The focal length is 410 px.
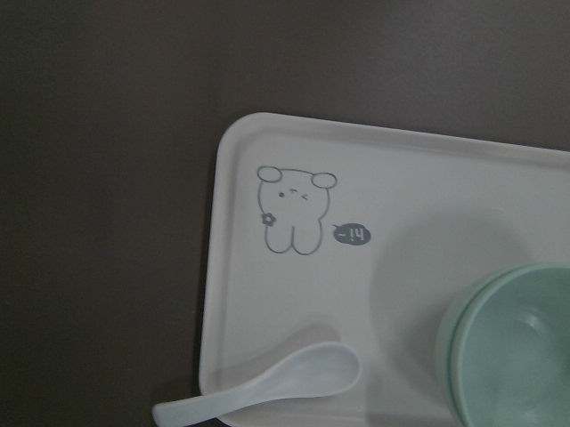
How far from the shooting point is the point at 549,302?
287mm

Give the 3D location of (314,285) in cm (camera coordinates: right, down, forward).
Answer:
(2.2, 5.1, 30.4)

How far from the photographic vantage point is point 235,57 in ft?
1.02

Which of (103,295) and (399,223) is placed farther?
(399,223)

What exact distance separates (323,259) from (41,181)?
20.8 cm

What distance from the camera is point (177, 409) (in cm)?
27.3

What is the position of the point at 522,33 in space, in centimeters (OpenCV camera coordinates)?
(19.1, -14.8, 33.3)

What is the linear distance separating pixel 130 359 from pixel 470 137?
0.990 feet

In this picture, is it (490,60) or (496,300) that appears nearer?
(496,300)

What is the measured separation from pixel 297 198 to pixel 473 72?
17.3 centimetres

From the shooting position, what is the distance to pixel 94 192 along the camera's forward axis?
0.965 feet

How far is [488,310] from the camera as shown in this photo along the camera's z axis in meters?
0.30

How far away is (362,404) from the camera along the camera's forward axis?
30.1 centimetres

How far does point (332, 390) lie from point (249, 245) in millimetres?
116

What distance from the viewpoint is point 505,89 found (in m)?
0.33

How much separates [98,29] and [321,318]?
26.6 centimetres

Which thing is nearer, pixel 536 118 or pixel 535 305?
pixel 535 305

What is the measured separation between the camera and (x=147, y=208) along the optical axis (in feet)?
0.97

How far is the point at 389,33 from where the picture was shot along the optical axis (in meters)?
0.32

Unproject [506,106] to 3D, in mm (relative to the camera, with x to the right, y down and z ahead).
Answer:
(175, -87, 327)

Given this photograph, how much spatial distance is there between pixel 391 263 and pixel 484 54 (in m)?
0.18
